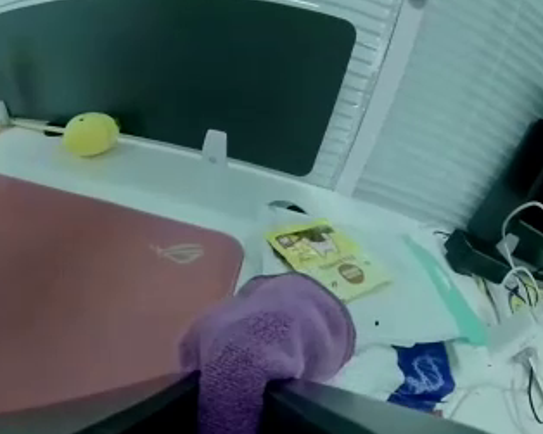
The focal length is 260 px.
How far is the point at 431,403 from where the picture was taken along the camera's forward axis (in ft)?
0.514

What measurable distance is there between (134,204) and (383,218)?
0.374 meters

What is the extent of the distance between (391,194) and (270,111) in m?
0.245

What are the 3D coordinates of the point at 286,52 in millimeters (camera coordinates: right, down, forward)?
(24, -219, 330)

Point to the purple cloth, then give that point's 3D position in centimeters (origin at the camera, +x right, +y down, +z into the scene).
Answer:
(263,334), at (-0.2, 4.5, 9.4)

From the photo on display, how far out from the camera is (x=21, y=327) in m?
0.135

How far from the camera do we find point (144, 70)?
356mm

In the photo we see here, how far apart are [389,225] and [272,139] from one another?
228 millimetres

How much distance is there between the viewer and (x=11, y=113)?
408 mm

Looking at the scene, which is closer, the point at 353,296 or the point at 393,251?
the point at 353,296

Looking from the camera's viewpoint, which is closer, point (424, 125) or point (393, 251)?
point (393, 251)

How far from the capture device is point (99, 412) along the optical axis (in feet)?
0.159

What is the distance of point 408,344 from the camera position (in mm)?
174

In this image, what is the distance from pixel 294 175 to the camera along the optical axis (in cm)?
43.4

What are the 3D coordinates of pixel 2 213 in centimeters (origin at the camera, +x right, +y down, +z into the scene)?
(-31.6, -1.5, 21.7)

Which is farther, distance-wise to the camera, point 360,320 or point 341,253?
point 341,253

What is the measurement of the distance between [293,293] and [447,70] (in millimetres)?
416

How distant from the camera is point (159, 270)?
222mm
